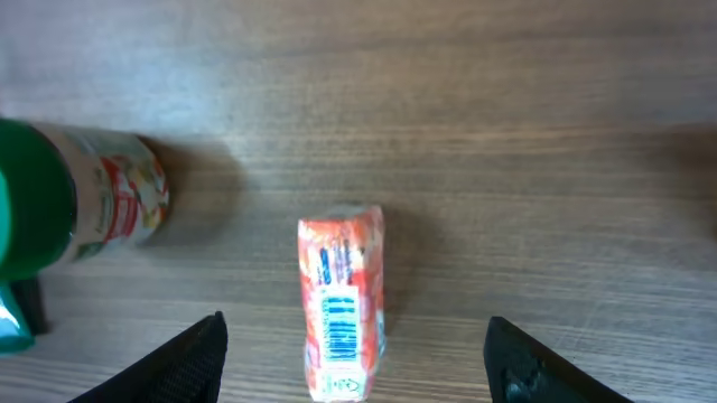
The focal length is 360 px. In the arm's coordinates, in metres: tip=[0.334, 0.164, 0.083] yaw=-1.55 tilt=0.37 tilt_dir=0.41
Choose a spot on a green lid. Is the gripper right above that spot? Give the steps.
Green lid: pixel (36, 180)
Going straight down, the gripper lands at: (371, 283)
Offset right in the image ~ -0.122 m
Offset up in the image ~ 0.039 m
Image right, in the arm's axes = (cos(yaw), sin(yaw)) = (cos(-1.55), sin(-1.55)) = (0.021, -1.000)
Image up, in the arm's axes = (-sin(yaw), cos(yaw)) = (1.000, 0.021)
Move = offset right * image right + offset up * image up = -0.122 * (0.021, -1.000) + 0.039 * (1.000, 0.021) = (0.036, 0.123) m
Goal = tip + move = (0.334, 0.164) + (0.036, 0.123) = (0.370, 0.287) m
Length of the move = sqrt(0.036**2 + 0.123**2) = 0.128 m
Lined up (within 0.02 m)? 0.128 >= 0.02, so no
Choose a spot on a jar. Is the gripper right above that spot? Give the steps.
Jar: pixel (83, 180)
Going straight down, the gripper lands at: (371, 283)
Offset right in the image ~ -0.120 m
Offset up in the image ~ 0.038 m
Image right, in the arm's axes = (cos(yaw), sin(yaw)) = (cos(-1.55), sin(-1.55)) = (0.021, -1.000)
Image up, in the arm's axes = (-sin(yaw), cos(yaw)) = (1.000, 0.021)
Move = offset right * image right + offset up * image up = -0.120 * (0.021, -1.000) + 0.038 * (1.000, 0.021) = (0.035, 0.121) m
Goal = tip + move = (0.334, 0.164) + (0.035, 0.121) = (0.369, 0.285) m
Length of the move = sqrt(0.035**2 + 0.121**2) = 0.126 m
Lined up (within 0.02 m)? 0.126 >= 0.02, so no
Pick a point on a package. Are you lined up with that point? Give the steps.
Package: pixel (342, 234)
Going straight down, the gripper lands at: (371, 283)
Offset right in the image ~ -0.011 m
Offset up in the image ~ 0.019 m
Image right, in the arm's axes = (cos(yaw), sin(yaw)) = (cos(-1.55), sin(-1.55)) = (0.021, -1.000)
Image up, in the arm's axes = (-sin(yaw), cos(yaw)) = (1.000, 0.021)
Move = offset right * image right + offset up * image up = -0.011 * (0.021, -1.000) + 0.019 * (1.000, 0.021) = (0.019, 0.011) m
Goal = tip + move = (0.334, 0.164) + (0.019, 0.011) = (0.353, 0.175) m
Length of the move = sqrt(0.019**2 + 0.011**2) = 0.022 m
Lined up (within 0.02 m)? 0.022 >= 0.02, so no
